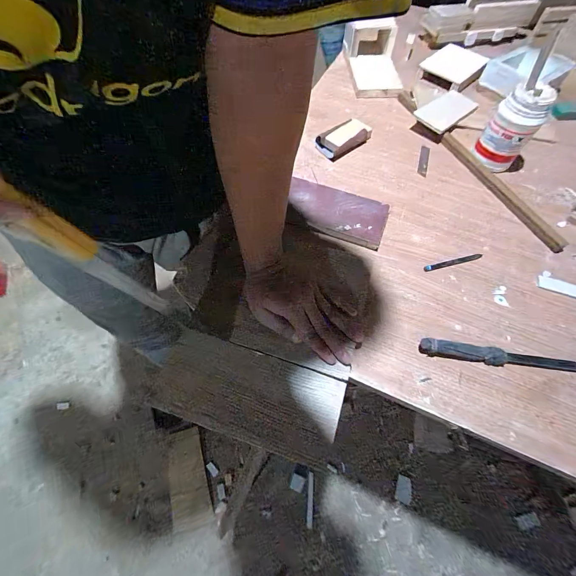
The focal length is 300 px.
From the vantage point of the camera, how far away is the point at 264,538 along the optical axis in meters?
0.869

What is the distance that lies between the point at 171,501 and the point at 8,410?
25.80 inches

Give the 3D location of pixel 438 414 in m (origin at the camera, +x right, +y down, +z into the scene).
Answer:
(0.183, 0.154, 0.365)

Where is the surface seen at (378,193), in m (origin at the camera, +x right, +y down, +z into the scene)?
(0.173, -0.180, 0.570)

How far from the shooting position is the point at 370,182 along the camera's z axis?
587 millimetres

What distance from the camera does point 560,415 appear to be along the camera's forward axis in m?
0.378

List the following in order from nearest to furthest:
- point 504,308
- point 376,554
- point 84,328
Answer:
point 504,308 → point 376,554 → point 84,328

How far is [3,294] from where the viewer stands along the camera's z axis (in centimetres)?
119.8

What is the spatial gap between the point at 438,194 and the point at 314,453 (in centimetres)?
86.3

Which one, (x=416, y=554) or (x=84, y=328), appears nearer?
(x=416, y=554)

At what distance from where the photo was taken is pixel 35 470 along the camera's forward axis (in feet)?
3.132

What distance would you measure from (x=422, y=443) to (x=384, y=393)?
0.884 metres

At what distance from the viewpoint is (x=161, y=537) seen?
878mm

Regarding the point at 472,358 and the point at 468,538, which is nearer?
the point at 472,358

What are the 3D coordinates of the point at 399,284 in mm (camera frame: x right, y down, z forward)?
(172, -6, 460)

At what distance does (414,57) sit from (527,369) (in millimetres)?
782

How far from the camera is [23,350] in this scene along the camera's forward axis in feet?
3.683

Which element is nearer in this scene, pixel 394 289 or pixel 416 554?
pixel 394 289

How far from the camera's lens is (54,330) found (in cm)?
115.5

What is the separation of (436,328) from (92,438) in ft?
3.688

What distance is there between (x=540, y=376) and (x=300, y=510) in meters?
0.815

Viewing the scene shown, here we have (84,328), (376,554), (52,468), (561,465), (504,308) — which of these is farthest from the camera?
(84,328)

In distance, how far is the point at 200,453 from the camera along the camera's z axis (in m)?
0.982
